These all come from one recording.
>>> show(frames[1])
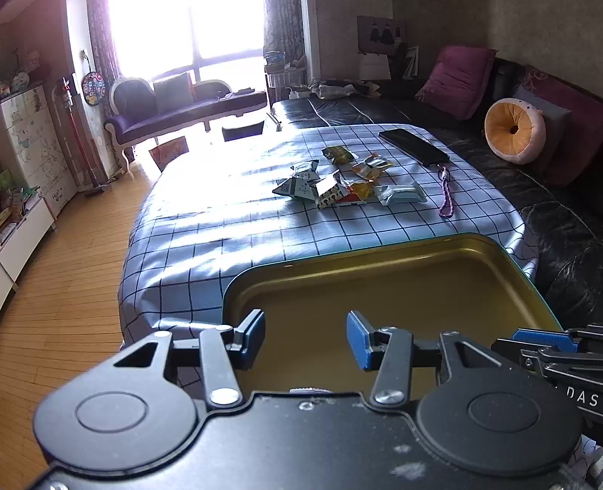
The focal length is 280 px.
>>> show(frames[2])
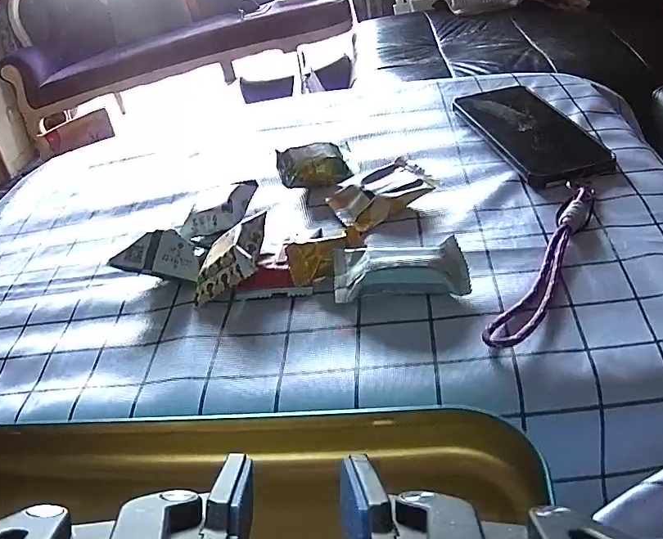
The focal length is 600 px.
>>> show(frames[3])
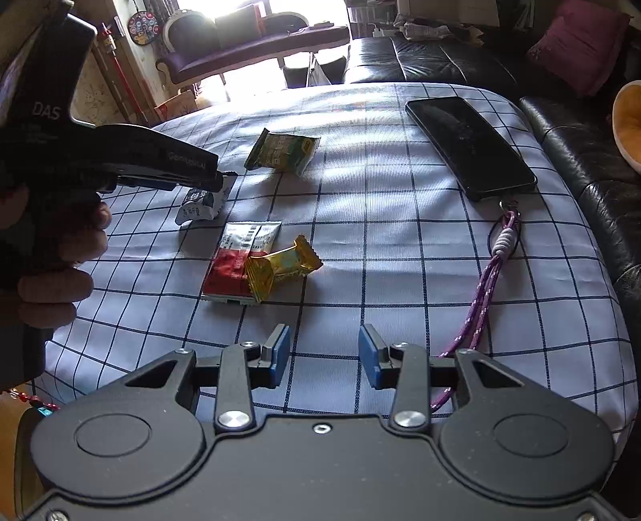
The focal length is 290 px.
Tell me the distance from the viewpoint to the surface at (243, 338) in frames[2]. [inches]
It's about 13.9 inches away.
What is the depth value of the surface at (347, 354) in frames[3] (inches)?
Close to 6.9 inches.
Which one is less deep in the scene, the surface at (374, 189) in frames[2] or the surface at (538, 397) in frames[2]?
I'd say the surface at (538, 397) in frames[2].
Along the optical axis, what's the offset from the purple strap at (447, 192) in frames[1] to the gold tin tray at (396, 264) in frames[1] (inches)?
That's about -4.8 inches.
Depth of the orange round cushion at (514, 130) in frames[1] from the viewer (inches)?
The depth is 40.0 inches.
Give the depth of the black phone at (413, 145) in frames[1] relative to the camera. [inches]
I'd estimate 21.6 inches.
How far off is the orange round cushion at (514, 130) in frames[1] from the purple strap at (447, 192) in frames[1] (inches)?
roughly 42.5 inches
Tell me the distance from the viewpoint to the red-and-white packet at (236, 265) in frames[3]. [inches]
I'd say 8.4 inches.
